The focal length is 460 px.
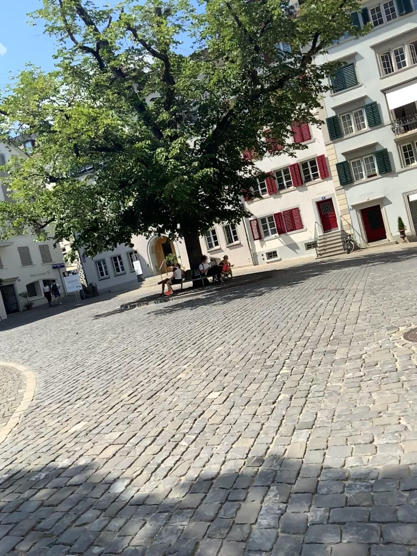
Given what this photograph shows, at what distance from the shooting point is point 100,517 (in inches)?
109

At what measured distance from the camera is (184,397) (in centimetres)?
461

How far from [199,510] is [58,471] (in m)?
1.38

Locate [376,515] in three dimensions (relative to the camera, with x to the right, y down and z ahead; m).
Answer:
(0.79, 1.13, 2.19)

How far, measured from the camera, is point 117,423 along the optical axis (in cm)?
428

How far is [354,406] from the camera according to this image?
3.49 m

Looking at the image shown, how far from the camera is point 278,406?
382cm

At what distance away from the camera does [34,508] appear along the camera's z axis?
301cm

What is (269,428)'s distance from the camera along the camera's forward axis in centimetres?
344

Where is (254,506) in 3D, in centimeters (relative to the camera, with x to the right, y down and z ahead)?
(24, 124, 250)

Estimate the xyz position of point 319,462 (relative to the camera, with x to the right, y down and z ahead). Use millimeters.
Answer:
(660, 1117, 2789)

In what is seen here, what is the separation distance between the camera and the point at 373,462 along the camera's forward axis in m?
2.66

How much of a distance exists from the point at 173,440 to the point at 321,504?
1510 millimetres

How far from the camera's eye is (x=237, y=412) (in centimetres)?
388
